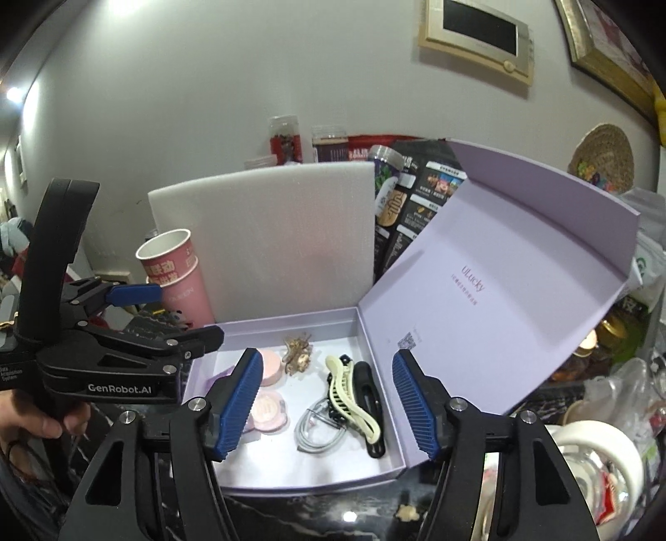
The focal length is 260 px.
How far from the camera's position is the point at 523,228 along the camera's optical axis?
172 millimetres

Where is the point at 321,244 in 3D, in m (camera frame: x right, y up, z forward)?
(-0.007, 0.047, 0.304)

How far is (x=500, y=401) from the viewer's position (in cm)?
13.6

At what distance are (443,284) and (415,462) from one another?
0.17 m

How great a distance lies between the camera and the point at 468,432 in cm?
5.8

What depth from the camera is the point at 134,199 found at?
60.5 cm

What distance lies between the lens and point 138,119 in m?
0.45

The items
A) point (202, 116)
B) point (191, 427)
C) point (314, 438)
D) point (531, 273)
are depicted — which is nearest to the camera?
point (191, 427)

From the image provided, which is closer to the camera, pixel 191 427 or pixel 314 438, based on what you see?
pixel 191 427

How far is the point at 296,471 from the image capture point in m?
0.22

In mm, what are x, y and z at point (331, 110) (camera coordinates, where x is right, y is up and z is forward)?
(7, 324, 401)

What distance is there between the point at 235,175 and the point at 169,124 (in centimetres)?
43.5

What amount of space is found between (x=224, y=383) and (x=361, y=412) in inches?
7.29

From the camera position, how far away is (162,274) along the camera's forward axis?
0.935 feet

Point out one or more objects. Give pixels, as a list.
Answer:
- woven round mat (603, 158)

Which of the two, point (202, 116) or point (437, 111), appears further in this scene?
point (202, 116)

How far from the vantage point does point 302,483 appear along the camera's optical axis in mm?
206

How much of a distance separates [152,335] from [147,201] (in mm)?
449
